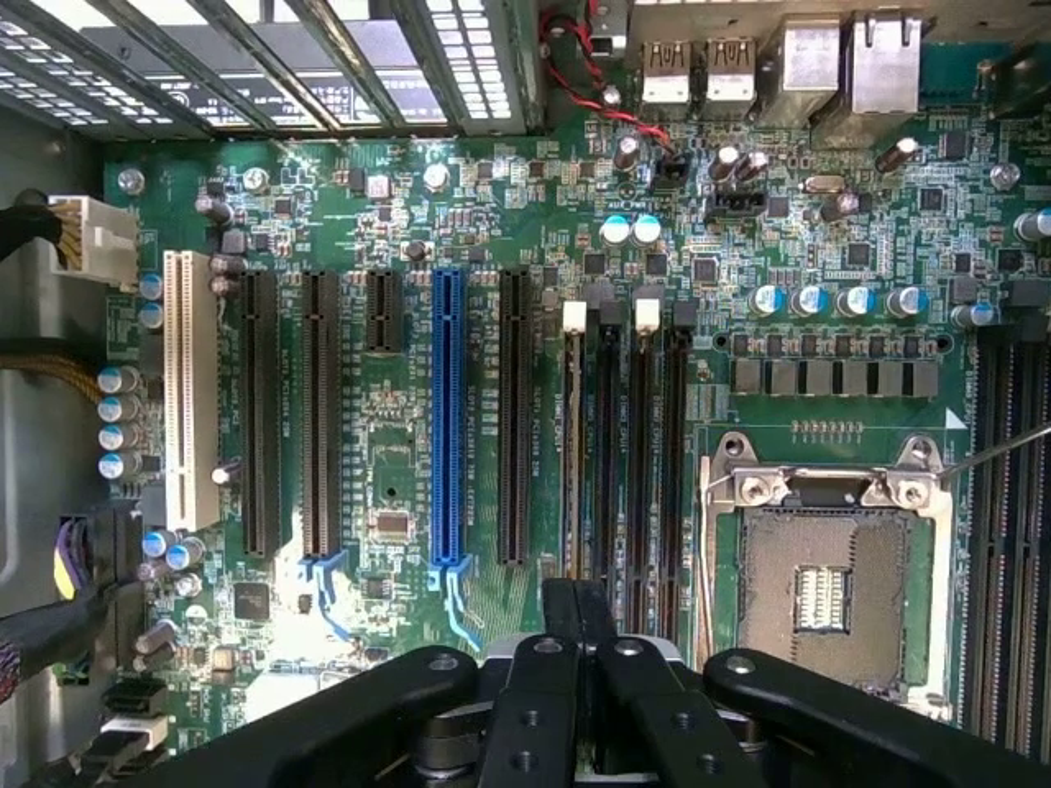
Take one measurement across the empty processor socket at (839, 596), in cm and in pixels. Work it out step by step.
Physical size ≈ 5.1 cm
Edges: (741, 592), (907, 599)
Size in pixels = √((907 − 741)² + (599 − 592)²) = 166 px
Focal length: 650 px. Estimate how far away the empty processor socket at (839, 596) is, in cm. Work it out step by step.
Distance = focal length × physical size ÷ size in pixels = 650 × 5.1 ÷ 166 = 20.0 cm
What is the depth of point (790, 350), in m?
0.20
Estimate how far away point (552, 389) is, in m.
0.20
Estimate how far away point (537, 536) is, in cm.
20.6
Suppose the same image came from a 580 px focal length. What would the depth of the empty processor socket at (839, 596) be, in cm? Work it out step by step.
Distance = focal length × physical size ÷ size in pixels = 580 × 5.1 ÷ 166 = 17.8 cm
